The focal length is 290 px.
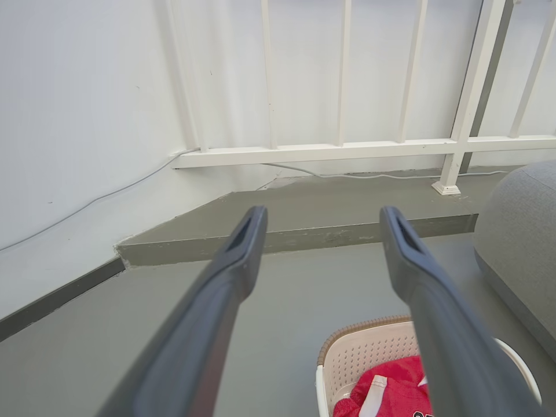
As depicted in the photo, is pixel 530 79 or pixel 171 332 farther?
pixel 530 79

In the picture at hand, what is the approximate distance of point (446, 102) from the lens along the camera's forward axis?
3.033 feet

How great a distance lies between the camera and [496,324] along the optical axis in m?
0.550

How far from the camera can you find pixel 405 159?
3.268ft

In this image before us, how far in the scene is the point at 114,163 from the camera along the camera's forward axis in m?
0.677

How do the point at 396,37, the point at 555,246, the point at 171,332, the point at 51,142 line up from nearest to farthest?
the point at 171,332, the point at 555,246, the point at 51,142, the point at 396,37

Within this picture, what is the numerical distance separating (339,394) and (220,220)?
52.5 cm

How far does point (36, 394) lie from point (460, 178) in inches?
49.30

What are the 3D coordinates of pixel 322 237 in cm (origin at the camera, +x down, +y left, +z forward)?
(8.0, -12.2, 78.2)

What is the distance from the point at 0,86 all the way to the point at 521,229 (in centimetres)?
95.3

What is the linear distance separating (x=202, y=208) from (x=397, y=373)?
667 millimetres

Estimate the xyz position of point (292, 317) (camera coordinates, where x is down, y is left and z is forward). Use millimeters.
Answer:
(236, -31, 626)

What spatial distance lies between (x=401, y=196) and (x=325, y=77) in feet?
1.498

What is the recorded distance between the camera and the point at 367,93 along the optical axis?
35.52 inches

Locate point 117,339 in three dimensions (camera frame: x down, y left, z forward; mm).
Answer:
(267, 327, 619)

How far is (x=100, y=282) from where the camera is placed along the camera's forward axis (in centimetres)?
75.2

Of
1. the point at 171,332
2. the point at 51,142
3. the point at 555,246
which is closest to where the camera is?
the point at 171,332

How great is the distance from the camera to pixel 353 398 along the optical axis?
457 millimetres

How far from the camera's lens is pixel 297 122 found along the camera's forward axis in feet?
3.189

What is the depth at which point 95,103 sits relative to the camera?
60.6 centimetres

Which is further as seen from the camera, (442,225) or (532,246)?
(442,225)

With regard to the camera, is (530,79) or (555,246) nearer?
(555,246)

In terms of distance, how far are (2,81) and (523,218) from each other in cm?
94.8
